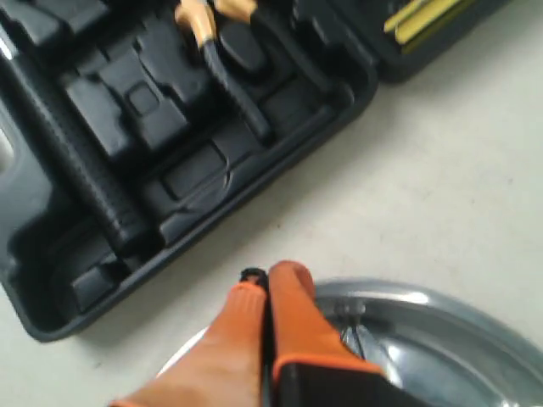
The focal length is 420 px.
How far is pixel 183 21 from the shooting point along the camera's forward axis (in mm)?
243

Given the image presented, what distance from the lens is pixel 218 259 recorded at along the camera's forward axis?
23.1cm

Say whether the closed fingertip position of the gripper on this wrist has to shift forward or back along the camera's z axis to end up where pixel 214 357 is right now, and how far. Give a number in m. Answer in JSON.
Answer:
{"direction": "back", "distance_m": 0.048}

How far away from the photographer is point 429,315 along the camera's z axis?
18.6 centimetres

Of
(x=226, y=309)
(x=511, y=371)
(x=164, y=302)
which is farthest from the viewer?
(x=164, y=302)

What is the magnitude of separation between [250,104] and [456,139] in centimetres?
11.9

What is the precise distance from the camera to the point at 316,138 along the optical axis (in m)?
0.217

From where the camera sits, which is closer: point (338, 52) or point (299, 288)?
point (299, 288)

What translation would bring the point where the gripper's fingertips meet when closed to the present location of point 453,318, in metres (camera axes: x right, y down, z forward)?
(0.079, 0.025, 0.062)

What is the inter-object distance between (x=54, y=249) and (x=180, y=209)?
75 mm

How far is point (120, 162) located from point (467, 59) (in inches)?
8.22

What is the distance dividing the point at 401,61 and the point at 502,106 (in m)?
0.069

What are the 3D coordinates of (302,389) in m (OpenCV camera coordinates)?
(0.005, 0.030, 0.063)

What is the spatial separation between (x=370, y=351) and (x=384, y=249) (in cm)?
5.3

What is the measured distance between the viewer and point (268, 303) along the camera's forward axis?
97mm

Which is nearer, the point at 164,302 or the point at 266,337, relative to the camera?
the point at 266,337

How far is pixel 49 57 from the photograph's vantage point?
0.246 m

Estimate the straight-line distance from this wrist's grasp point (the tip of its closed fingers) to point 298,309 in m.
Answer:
0.031

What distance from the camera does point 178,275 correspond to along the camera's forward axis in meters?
0.228

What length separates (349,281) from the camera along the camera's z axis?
19.2cm

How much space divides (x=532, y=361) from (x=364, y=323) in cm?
7.1

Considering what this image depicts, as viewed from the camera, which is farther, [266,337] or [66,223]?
[66,223]

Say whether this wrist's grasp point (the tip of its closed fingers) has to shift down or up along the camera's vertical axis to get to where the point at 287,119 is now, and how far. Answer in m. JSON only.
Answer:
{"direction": "up", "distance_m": 0.070}

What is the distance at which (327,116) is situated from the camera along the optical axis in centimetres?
21.6

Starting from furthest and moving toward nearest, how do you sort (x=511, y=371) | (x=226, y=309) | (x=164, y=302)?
1. (x=164, y=302)
2. (x=511, y=371)
3. (x=226, y=309)

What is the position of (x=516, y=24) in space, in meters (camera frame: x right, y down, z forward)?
(0.148, -0.098, 0.254)

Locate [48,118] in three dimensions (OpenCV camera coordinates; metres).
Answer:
(-0.120, -0.037, 0.229)
